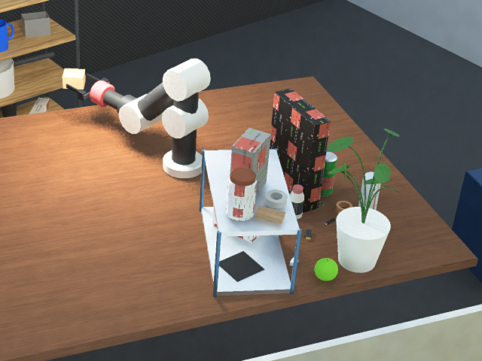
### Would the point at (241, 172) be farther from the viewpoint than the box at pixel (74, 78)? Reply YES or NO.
NO

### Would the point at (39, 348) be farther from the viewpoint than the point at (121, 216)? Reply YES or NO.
NO

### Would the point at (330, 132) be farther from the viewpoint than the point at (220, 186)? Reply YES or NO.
YES

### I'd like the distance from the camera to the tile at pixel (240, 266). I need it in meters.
2.63 m

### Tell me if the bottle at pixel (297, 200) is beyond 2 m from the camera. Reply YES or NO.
YES

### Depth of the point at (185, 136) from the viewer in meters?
2.93 m

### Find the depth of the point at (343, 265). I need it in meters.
2.68 m

